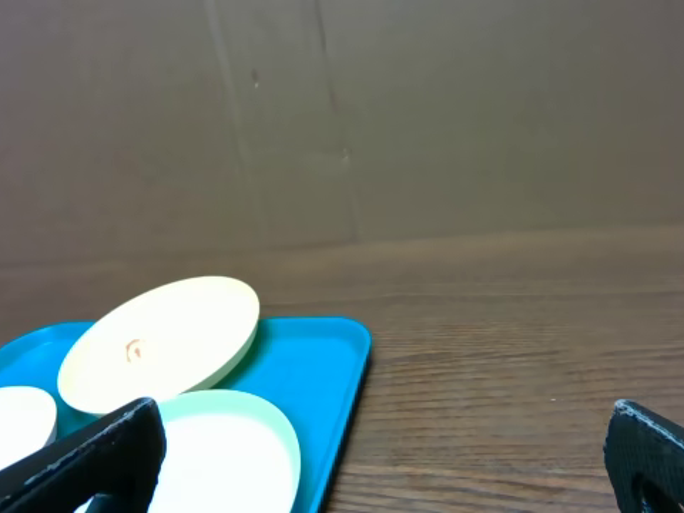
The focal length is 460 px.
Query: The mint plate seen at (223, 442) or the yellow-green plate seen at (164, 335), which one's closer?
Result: I'd say the mint plate.
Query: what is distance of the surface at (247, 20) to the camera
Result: I'd say 56.9 cm.
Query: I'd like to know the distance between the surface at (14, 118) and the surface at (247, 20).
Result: 40.3 cm or so.
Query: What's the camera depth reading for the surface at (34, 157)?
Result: It's about 73.8 cm away.
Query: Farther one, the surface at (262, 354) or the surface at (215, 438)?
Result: The surface at (262, 354) is the farther one.
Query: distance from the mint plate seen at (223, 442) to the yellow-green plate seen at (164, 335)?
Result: Around 18.0 cm, point to point.
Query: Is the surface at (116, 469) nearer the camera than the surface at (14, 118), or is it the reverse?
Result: Going with the surface at (116, 469).
